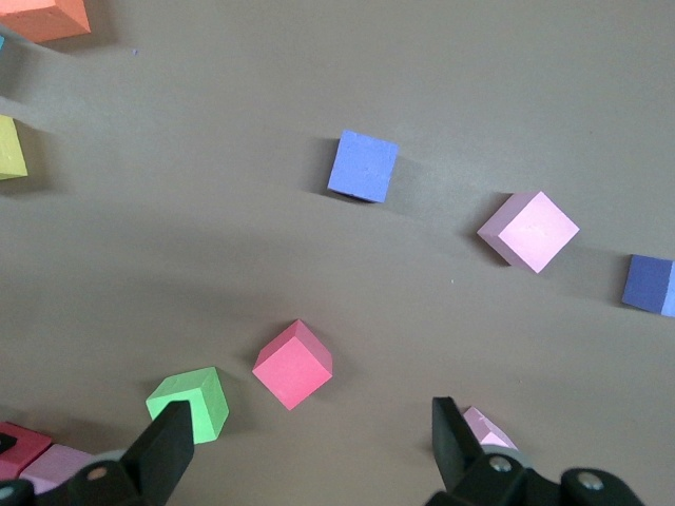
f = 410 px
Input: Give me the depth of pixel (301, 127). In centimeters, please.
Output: about 45.1 cm
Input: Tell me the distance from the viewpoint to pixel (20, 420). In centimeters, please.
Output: about 47.9 cm
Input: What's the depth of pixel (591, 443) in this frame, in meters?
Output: about 0.505 m
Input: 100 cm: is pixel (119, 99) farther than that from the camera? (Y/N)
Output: N
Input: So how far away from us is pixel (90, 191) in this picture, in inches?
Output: about 17.8 in
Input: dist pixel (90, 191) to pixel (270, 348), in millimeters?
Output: about 267 mm
